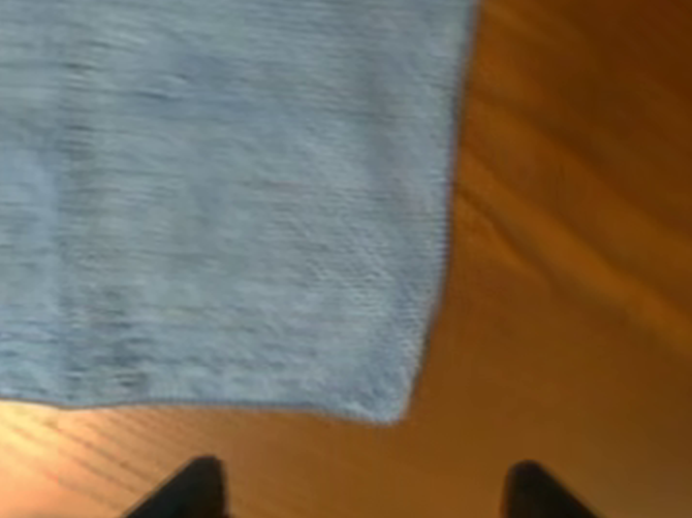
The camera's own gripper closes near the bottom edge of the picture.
(1) How much must you move, and which ways, to put your fingers on the cloth at (103, 129)?
Solution: 9.6 cm to the left; 2.5 cm up; 16.0 cm forward.
